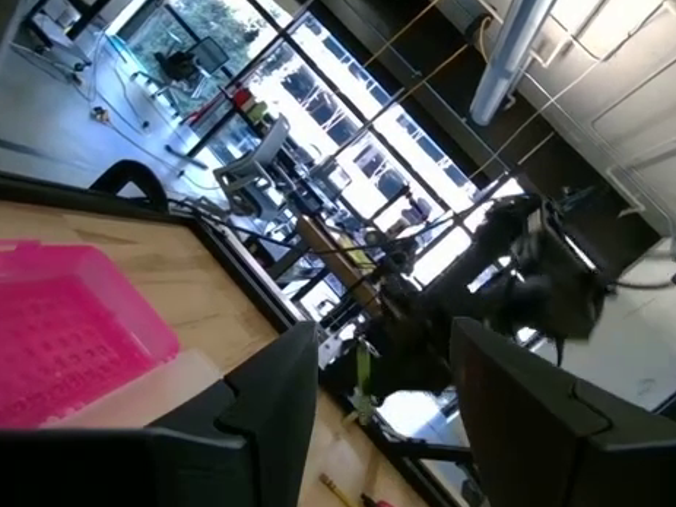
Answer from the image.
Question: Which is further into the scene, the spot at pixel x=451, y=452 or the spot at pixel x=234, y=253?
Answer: The spot at pixel x=234, y=253.

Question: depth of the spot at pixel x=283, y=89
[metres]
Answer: 4.29 m.

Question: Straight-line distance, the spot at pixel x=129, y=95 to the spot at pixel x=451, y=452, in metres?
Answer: 4.45 m.

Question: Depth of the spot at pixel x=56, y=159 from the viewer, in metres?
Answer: 2.66 m.

